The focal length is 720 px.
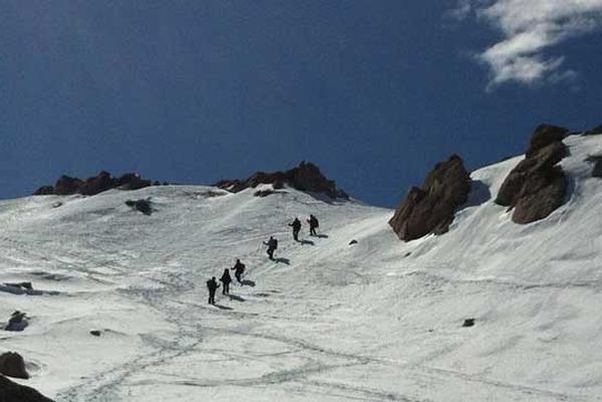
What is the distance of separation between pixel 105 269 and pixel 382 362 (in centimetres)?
2862

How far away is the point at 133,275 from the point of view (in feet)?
148

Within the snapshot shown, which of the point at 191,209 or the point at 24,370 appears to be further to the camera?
the point at 191,209

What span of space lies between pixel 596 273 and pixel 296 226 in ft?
97.5

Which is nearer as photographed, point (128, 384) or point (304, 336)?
point (128, 384)

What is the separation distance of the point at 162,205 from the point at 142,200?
2146 millimetres

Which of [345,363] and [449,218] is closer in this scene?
[345,363]

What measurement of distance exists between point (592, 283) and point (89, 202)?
62525 millimetres

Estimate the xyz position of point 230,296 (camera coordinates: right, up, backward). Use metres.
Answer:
(-3.86, -5.23, -39.38)

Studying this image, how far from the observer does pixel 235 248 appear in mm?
54812

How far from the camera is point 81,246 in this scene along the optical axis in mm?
56219

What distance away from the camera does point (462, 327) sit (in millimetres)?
26797

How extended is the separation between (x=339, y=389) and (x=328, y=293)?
1982 cm

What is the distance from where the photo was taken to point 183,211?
243 feet

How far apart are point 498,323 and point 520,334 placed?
1919mm

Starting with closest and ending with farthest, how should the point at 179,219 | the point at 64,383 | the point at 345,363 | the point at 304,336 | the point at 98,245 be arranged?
the point at 64,383 < the point at 345,363 < the point at 304,336 < the point at 98,245 < the point at 179,219

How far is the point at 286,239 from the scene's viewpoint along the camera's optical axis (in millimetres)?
55125

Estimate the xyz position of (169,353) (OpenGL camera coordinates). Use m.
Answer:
(-4.30, -4.95, -23.50)

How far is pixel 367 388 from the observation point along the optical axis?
18.8m

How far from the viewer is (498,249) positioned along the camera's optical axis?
114ft

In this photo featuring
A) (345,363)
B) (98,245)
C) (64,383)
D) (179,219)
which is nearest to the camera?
(64,383)

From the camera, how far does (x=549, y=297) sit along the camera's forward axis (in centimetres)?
2658

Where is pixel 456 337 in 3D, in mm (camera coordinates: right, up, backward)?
(5514, -4836, -25656)
